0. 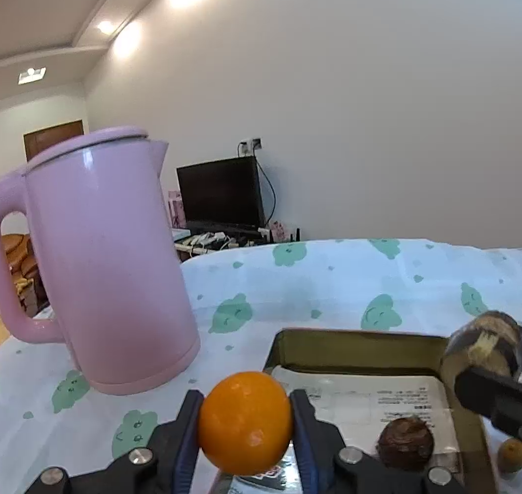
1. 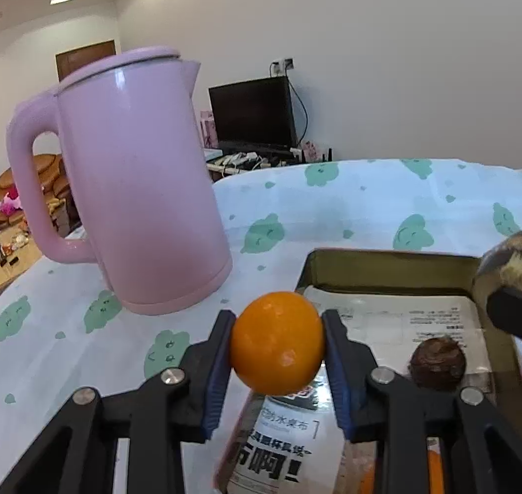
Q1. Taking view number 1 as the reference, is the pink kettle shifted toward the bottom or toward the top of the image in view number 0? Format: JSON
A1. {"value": "toward the bottom"}

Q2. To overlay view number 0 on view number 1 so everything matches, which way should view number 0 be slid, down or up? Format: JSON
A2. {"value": "up"}

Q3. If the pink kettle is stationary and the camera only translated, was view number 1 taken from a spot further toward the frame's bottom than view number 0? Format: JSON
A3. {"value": "yes"}

